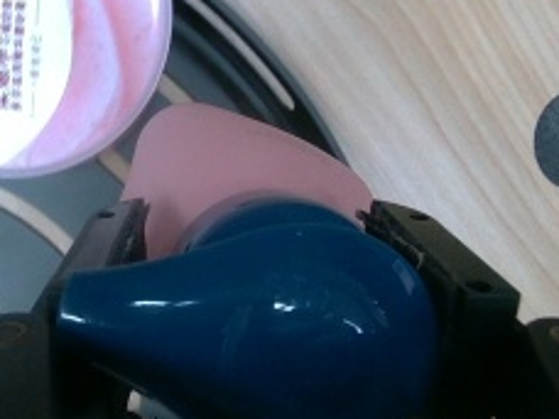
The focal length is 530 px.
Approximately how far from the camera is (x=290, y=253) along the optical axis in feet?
0.25

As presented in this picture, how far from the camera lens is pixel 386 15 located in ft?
0.82

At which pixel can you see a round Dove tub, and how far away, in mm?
[1,37], 144 mm

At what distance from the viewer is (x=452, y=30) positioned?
0.26 m

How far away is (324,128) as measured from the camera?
20.6cm

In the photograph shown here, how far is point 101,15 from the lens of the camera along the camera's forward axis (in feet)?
0.50

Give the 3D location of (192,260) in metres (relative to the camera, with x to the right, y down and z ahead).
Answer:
(-0.012, 0.007, 0.075)

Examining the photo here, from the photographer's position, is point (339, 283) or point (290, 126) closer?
point (339, 283)

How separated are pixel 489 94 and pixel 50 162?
0.20m

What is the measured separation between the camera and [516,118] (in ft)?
0.89

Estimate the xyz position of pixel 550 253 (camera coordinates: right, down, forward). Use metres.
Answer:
(0.131, 0.022, 0.281)

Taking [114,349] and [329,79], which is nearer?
[114,349]

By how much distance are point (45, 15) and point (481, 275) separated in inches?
5.26

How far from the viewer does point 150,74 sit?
0.16m

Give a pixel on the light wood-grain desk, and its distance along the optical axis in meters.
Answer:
(447,37), 0.258 meters

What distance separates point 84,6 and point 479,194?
19.9 cm

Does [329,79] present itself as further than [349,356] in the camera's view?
Yes

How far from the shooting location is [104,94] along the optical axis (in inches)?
6.05
